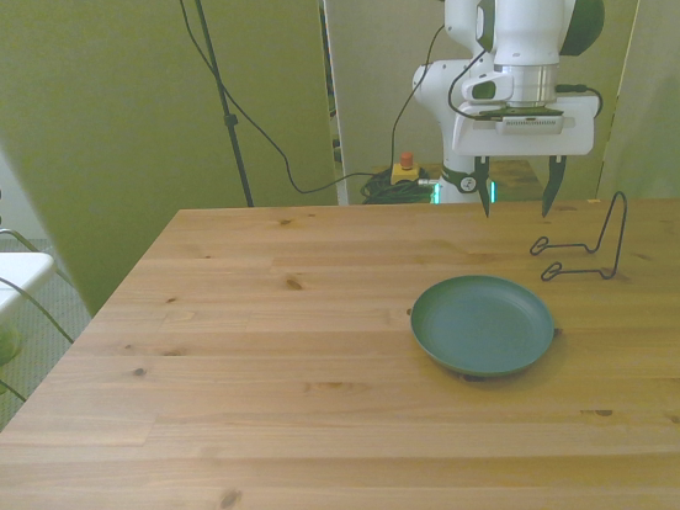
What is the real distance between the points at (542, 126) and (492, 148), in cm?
7.5
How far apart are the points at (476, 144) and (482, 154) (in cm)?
1.8
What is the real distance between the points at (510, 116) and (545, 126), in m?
0.051
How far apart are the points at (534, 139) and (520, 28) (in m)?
0.150
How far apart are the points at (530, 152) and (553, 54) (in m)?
0.132
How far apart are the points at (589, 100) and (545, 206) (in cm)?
16.0
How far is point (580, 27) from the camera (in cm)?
66.7
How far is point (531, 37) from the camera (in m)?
0.596
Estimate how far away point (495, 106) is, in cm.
64.9
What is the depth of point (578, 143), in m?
0.668
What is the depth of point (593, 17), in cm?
66.1
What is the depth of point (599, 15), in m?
0.668
